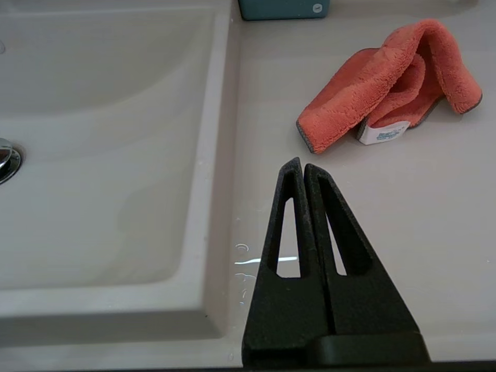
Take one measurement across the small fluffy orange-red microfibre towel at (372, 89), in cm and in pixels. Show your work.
Real size ≈ 15.1 cm
Endpoints: (301, 112), (462, 60)
Size in pixels = √((462 - 301)² + (112 - 60)²) = 169 px
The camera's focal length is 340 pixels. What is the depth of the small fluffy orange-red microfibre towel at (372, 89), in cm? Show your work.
Distance = focal length · real size / size in pixels = 340 · 15.1 / 169 = 30.4 cm
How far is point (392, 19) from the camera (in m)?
0.464
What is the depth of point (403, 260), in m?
0.260
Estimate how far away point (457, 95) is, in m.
0.320
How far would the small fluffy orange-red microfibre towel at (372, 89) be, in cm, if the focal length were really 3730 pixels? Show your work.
Distance = focal length · real size / size in pixels = 3730 · 15.1 / 169 = 333.3 cm
